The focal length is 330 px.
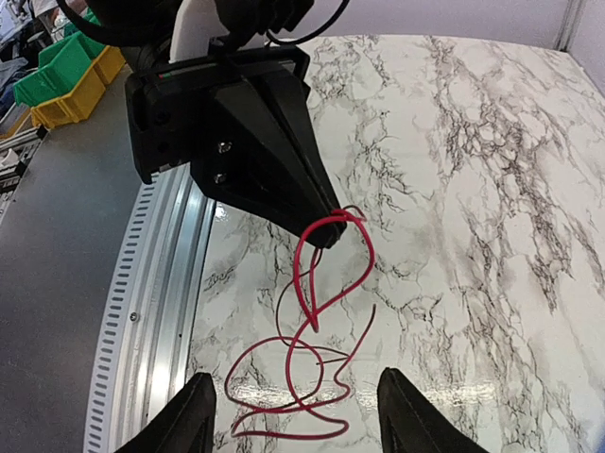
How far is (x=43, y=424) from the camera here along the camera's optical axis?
274 millimetres

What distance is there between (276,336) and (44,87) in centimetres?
64.0

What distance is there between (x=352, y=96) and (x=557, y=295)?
387 mm

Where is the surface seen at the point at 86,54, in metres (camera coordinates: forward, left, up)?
(0.529, 0.439, 0.360)

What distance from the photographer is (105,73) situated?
1.976 ft

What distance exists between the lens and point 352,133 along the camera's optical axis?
42.2 centimetres

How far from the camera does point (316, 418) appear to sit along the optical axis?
0.845 ft

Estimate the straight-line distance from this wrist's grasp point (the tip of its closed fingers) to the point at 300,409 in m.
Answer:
0.21

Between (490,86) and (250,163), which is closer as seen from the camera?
(250,163)

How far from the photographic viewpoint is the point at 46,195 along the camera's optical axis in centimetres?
47.6

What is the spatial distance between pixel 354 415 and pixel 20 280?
0.52 m

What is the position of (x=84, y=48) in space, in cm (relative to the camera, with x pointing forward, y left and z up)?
(52.6, 44.6, 37.4)

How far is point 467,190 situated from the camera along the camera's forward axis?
35.2 centimetres

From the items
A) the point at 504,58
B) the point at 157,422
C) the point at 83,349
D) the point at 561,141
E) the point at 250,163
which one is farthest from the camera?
the point at 504,58

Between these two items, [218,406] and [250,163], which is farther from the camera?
[218,406]

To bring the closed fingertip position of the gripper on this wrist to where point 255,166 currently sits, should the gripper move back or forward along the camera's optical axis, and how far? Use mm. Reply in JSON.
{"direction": "forward", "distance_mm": 65}

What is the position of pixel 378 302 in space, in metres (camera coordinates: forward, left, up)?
(0.305, -0.082, -0.076)

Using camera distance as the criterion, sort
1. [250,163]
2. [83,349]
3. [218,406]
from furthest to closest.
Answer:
[83,349]
[218,406]
[250,163]

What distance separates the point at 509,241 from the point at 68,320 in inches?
21.64

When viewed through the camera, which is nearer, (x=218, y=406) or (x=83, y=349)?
(x=218, y=406)

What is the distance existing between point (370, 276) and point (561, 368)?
0.770ft

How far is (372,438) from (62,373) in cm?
36.6

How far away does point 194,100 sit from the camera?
0.13m

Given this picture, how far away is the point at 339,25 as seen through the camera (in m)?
0.61

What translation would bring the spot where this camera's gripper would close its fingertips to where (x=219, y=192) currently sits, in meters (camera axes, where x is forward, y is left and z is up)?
(0.069, 0.039, 0.068)

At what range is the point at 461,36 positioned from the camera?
581mm

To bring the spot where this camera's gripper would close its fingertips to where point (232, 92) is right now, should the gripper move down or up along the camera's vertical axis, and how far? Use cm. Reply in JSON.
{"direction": "up", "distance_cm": 10.7}
